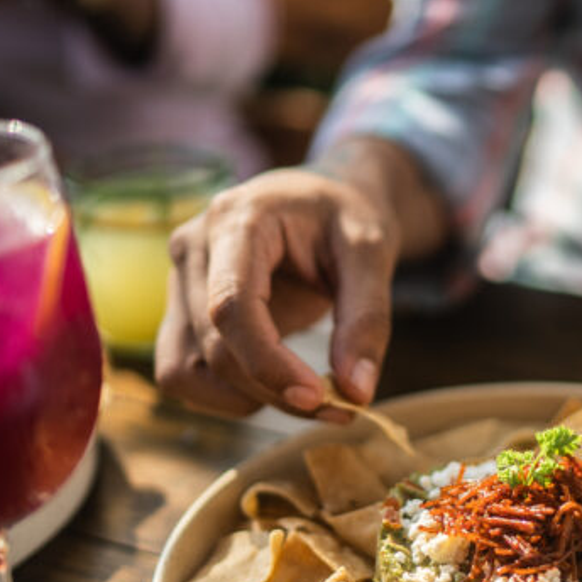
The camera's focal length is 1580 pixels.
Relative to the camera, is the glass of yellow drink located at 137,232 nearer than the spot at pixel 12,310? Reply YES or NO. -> NO.
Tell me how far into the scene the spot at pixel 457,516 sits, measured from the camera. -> Approximately 58.0 centimetres.
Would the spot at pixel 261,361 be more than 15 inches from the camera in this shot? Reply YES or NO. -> YES.
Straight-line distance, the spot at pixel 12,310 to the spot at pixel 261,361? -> Just about 16.0 centimetres.
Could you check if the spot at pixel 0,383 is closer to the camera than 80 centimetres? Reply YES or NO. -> YES.
